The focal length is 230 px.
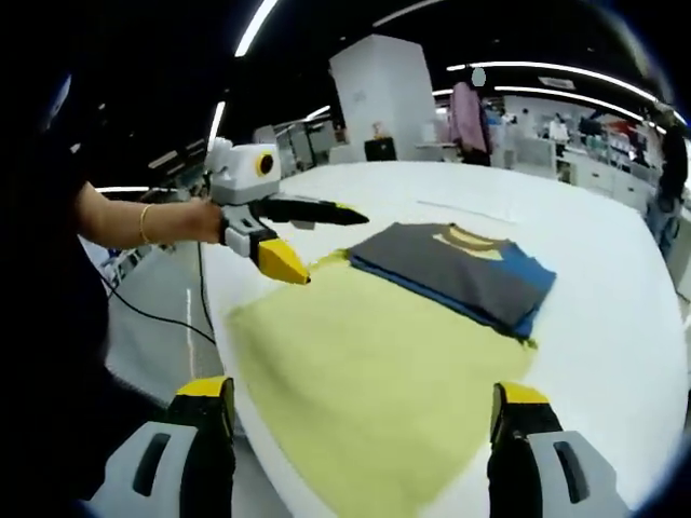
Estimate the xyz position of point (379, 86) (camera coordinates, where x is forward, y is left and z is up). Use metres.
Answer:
(2.209, -0.274, 2.481)

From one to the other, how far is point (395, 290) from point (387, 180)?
71.5 cm

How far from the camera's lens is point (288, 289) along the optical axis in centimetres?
36.9

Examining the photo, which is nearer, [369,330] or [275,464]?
[275,464]

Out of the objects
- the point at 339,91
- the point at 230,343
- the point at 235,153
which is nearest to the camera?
the point at 235,153

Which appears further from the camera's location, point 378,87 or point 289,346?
point 378,87

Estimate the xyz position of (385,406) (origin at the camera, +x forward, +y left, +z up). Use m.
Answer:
(0.182, -0.025, -0.116)

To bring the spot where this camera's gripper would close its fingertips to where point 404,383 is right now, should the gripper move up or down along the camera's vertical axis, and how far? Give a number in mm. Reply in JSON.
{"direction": "down", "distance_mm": 45}

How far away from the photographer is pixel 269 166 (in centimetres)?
21.9

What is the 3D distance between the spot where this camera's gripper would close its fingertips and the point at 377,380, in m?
0.091

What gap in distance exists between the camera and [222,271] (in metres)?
0.502

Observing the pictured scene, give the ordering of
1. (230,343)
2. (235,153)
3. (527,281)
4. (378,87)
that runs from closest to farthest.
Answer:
(235,153) < (527,281) < (230,343) < (378,87)

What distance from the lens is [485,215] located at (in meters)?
0.454

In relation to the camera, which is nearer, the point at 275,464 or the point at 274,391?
the point at 275,464

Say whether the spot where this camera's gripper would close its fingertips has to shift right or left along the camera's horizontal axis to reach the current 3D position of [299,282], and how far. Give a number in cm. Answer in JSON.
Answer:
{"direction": "left", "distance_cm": 5.7}

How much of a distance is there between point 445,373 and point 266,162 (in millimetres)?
285

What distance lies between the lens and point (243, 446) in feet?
0.585

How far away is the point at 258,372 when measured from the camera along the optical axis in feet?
0.786

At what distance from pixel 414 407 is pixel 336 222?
21.1 cm

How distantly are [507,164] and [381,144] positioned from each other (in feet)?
5.083

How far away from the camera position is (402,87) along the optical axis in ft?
7.493

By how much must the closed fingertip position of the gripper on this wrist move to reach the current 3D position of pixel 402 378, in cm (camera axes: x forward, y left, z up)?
(7.5, -3.1, -4.2)

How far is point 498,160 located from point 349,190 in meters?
1.935

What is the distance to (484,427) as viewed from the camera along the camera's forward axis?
0.138 metres

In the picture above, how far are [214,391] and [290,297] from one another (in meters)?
0.274

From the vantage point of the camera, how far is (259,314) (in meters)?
0.331

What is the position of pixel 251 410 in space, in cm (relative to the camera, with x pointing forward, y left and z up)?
(19.7, 11.6, -14.4)
